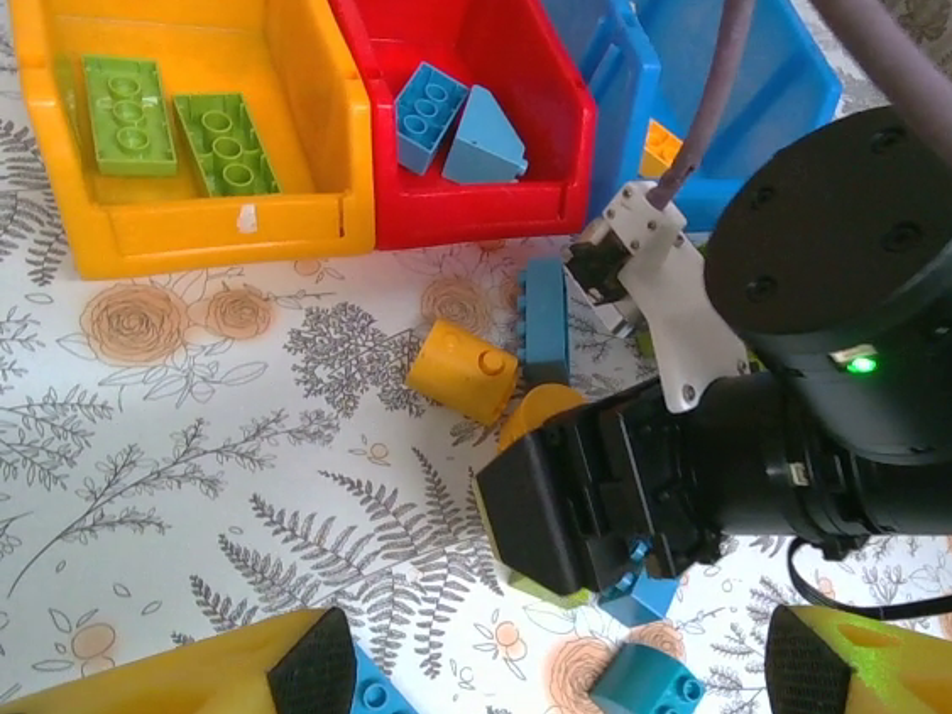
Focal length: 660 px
In a horizontally flipped copy of this photo, which side of the small green brick located at <129, 120> would the yellow cylinder located at <460, 371> be on: right or left?
=> Left.
To push the small green brick located at <129, 120> off the farther of the photo's left and right edges, which side of it do I poke, right or left?
=> Left.
Discarding the one that sits higher in the picture, which of the yellow cylinder located at <460, 371> or the small green brick located at <129, 120> is kept?
=> The yellow cylinder.
